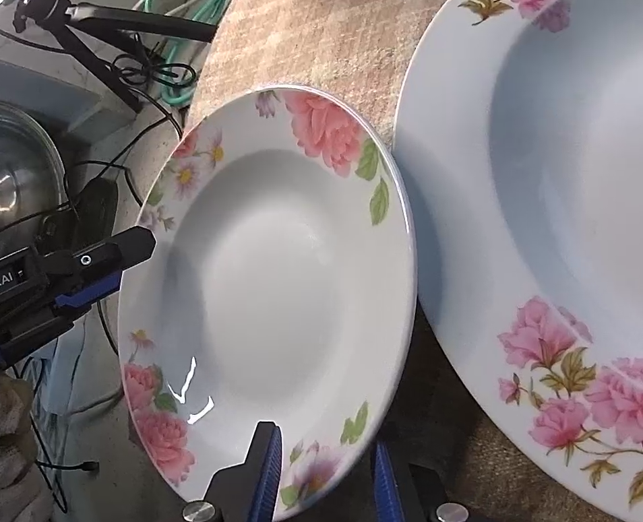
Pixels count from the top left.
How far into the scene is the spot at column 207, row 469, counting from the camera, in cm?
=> 15.9 cm.
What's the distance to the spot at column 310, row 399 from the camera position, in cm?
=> 15.2 cm.
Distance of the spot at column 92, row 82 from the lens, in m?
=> 0.398 m.
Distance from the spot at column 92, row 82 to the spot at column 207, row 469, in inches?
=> 17.3 in.
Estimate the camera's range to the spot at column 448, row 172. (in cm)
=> 11.9 cm.
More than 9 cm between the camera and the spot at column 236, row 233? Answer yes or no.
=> Yes.
